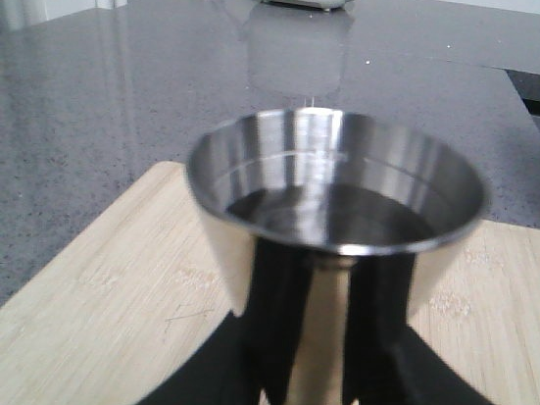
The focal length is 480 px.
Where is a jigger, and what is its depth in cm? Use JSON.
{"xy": [338, 213], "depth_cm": 9.6}
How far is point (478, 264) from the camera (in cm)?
25.6
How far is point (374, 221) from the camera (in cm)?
9.6
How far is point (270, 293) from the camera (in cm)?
6.5
